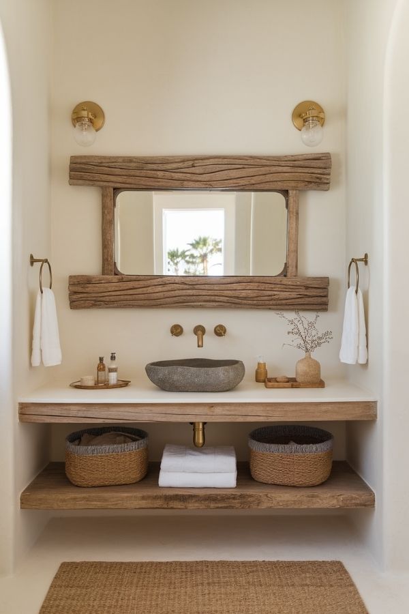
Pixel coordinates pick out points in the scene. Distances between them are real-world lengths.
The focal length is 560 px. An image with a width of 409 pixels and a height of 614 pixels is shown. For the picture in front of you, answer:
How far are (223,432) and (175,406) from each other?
2.04 feet

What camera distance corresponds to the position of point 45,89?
2.75 metres

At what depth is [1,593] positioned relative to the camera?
2162mm

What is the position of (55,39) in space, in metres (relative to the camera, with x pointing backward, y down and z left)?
(-2.87, -1.38, 0.77)

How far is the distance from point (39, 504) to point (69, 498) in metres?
0.13

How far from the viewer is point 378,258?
7.86ft

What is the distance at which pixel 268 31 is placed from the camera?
2.88 m

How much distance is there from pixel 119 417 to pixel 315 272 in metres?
1.27

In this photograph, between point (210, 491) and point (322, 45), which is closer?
point (210, 491)

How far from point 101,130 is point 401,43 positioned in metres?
1.49

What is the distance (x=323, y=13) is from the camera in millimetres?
2881

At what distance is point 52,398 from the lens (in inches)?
94.8

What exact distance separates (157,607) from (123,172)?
1979mm

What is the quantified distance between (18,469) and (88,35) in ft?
7.12

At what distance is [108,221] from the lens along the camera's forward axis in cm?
286

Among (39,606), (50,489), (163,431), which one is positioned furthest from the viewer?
(163,431)

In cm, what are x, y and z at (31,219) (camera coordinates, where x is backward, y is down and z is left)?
(-255, -40, 79)

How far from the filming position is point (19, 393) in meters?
2.39

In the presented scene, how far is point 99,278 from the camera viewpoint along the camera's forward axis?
2830 mm

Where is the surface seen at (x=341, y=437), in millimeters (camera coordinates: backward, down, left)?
(-2938, 691, -727)

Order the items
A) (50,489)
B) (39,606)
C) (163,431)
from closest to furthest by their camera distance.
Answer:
1. (39,606)
2. (50,489)
3. (163,431)

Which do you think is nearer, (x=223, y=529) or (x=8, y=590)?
(x=8, y=590)
